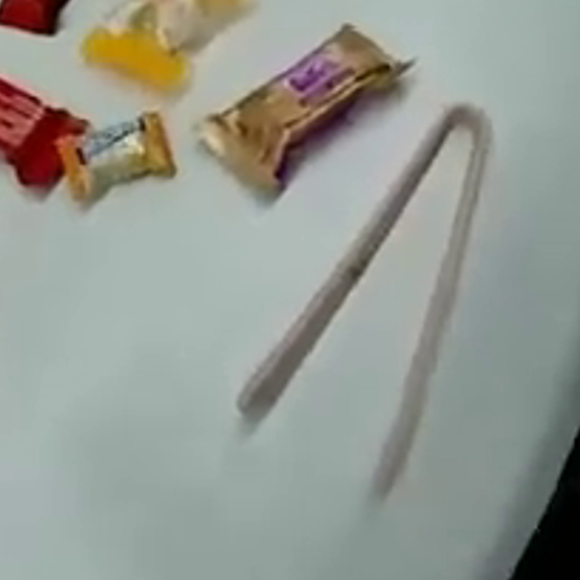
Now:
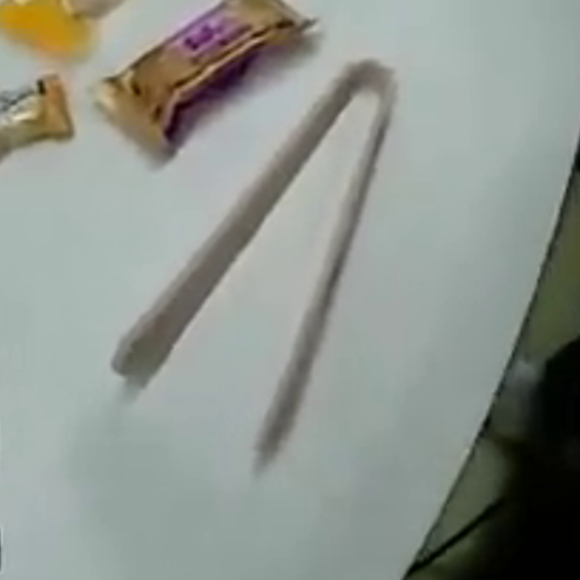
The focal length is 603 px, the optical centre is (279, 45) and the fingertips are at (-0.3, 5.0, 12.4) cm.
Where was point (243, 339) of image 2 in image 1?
[356, 376]
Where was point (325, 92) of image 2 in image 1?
[426, 135]
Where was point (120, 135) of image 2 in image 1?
[226, 174]
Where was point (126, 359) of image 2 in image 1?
[252, 398]
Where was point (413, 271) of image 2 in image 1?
[513, 307]
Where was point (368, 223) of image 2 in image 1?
[471, 262]
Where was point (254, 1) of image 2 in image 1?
[351, 44]
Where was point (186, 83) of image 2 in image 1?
[295, 125]
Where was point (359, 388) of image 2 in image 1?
[467, 419]
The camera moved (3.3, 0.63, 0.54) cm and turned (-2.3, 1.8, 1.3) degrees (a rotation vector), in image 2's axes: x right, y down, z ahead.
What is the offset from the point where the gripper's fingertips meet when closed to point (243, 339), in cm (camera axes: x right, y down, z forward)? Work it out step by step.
Match in image 1: (356, 376)
Lens distortion: too large to triangulate
Depth by eye ≈ 16.7 cm
Right of the camera ≈ -1.1 cm
Down from the camera ≈ 8.9 cm
From the fingertips = (right, down, depth) - fingertips = (-1.1, 8.9, 16.7) - (-0.3, 5.0, 12.4) = (-0.8, 3.9, 4.3) cm
Between the fingers? no
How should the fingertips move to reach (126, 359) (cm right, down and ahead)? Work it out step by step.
Match in image 1: (252, 398)
Lens distortion: too large to triangulate
Depth by eye ≈ 15.1 cm
Right of the camera ≈ -4.4 cm
Down from the camera ≈ 8.9 cm
From the fingertips = (right, down, depth) - fingertips = (-4.4, 8.9, 15.1) - (-0.3, 5.0, 12.4) = (-4.1, 3.9, 2.7) cm
Between the fingers? no
